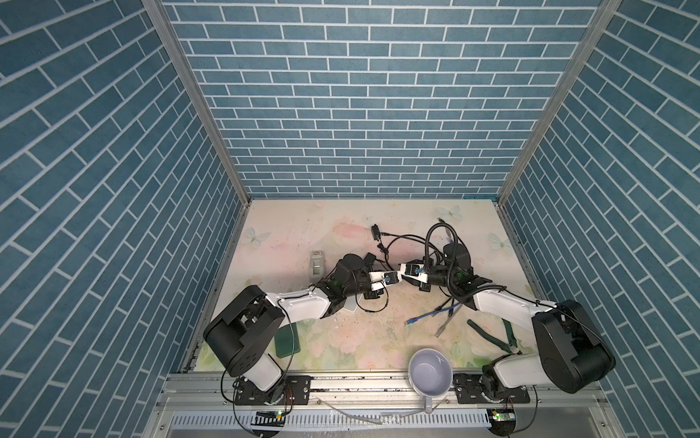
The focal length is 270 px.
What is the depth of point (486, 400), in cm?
73.5
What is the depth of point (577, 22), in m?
0.759
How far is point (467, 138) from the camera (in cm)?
104.0
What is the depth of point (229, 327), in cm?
46.8
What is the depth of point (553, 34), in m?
0.782
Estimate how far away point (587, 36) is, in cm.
76.8
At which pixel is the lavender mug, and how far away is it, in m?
(431, 371), 0.781 m
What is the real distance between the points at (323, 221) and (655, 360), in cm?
105.4
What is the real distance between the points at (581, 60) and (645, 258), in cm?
59.8
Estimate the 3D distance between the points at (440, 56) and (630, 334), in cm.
90.6
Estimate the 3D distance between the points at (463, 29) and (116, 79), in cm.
89.1
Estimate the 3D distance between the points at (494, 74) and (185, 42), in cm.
95.0
